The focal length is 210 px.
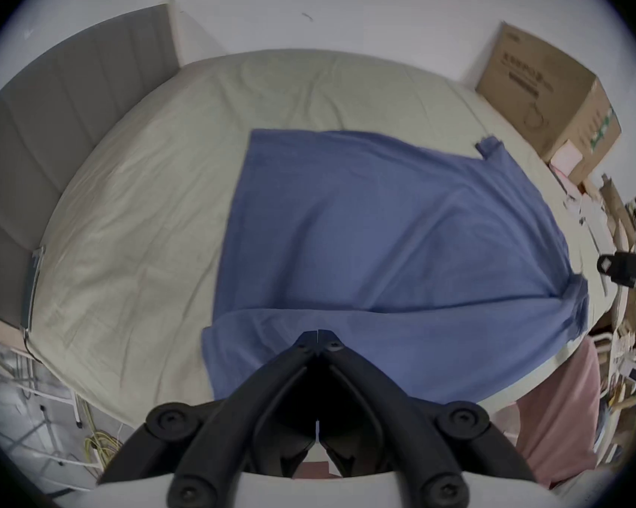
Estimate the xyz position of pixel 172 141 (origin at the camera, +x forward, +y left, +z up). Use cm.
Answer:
(28.3, 25.8, 19.6)

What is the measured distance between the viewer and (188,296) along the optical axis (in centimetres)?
17.8

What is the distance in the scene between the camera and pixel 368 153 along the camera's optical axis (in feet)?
0.930

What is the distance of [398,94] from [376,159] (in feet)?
1.112

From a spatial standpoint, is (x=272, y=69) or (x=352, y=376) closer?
(x=352, y=376)

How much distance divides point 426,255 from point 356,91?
0.431 metres

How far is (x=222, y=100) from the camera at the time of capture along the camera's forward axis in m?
0.352

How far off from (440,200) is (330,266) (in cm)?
18.3

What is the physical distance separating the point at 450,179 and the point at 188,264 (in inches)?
14.45

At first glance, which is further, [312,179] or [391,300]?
[312,179]

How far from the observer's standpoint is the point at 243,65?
48.6 cm

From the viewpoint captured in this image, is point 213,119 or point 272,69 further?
point 272,69

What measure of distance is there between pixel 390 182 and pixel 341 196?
0.243ft

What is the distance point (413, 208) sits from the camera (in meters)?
0.242

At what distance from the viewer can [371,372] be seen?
70mm

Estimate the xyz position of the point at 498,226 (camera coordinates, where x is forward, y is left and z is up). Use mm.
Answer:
(249, -276, 39)

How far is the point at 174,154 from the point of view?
26.7cm

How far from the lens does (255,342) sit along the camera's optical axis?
0.155 metres

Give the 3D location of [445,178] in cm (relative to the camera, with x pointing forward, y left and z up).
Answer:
(27.4, -19.5, 11.3)

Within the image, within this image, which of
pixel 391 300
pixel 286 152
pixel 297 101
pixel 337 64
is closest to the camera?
pixel 391 300

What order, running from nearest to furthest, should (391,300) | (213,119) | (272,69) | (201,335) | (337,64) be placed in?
(201,335), (391,300), (213,119), (272,69), (337,64)

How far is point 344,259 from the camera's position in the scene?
8.07 inches

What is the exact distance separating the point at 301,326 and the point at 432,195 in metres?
0.235
